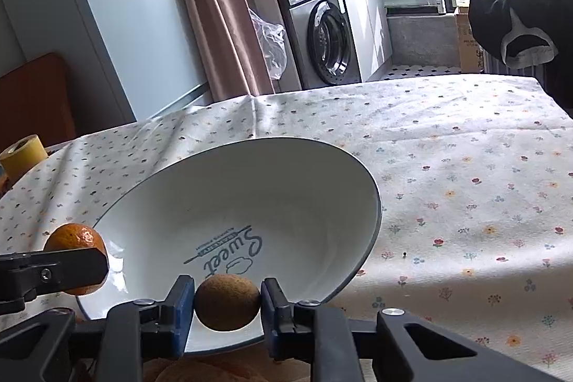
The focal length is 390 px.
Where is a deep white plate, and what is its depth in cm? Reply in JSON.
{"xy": [302, 182], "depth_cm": 28.3}
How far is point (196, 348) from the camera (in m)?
0.168
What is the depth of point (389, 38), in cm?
242.7
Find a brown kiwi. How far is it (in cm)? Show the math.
Position in the image: (227, 300)
Edges: (227, 274), (227, 331)
Size in the image = 331 - 274 = 57 px
Real size ≈ 2.0 cm
Depth = focal length × real size / size in the image = 390 × 2.0 / 57 = 13.7 cm
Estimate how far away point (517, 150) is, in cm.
25.8
